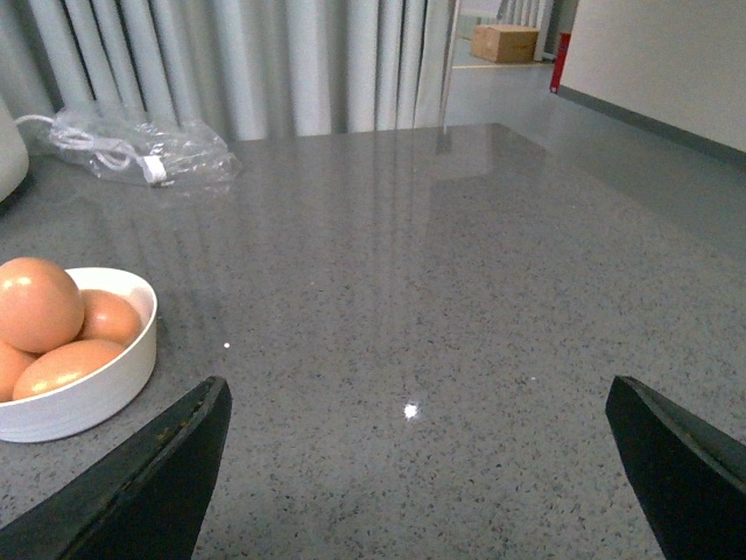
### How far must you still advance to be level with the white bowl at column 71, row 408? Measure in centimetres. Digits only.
9.8

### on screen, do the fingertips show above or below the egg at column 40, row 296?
below

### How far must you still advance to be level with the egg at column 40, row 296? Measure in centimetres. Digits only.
12.7

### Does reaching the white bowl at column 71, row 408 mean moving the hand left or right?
left

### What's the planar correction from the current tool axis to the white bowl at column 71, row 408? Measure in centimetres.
16.5 left / 10.5 down

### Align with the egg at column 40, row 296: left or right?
left

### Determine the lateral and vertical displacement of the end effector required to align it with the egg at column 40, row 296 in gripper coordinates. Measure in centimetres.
18.2 left / 5.5 down

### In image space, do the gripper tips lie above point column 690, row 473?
yes

